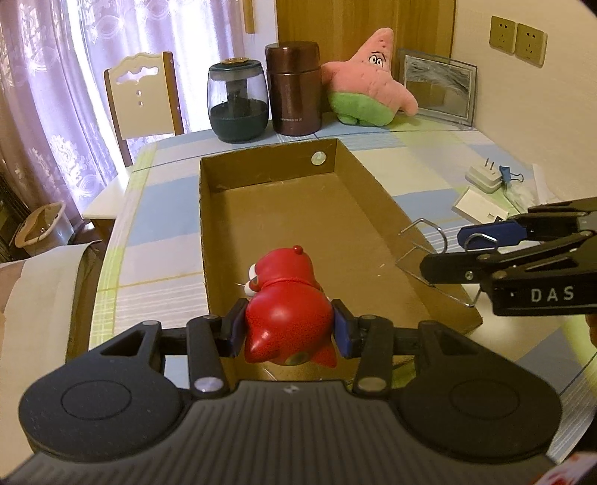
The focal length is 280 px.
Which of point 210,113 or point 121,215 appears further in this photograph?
point 210,113

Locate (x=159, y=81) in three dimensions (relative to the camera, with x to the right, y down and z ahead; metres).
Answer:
(-0.526, -0.623, 0.901)

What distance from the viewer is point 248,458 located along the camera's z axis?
0.038m

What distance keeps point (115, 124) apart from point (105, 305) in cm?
114.9

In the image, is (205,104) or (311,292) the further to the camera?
(205,104)

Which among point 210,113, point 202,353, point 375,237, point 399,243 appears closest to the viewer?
point 202,353

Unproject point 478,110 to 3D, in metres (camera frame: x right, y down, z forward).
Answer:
(0.497, -0.335, 0.556)

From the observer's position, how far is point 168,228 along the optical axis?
36.2 centimetres

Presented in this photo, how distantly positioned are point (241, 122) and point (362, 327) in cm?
48.6

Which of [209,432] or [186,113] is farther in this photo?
[186,113]

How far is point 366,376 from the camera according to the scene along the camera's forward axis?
6.4cm

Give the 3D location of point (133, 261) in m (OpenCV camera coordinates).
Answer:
(-0.204, 0.032, 0.321)

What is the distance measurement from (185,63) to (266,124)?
0.963 metres

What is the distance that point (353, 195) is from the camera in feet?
1.281

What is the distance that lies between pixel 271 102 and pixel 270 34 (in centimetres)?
20.1

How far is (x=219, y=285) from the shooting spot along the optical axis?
277 mm

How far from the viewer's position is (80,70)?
35.07 inches

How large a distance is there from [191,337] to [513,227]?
0.206 meters

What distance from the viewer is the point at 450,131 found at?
562 mm

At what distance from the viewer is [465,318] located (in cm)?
20.3

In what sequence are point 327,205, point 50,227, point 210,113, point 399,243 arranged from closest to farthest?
1. point 399,243
2. point 327,205
3. point 210,113
4. point 50,227

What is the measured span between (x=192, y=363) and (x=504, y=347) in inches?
12.15

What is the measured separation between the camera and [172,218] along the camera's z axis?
376mm
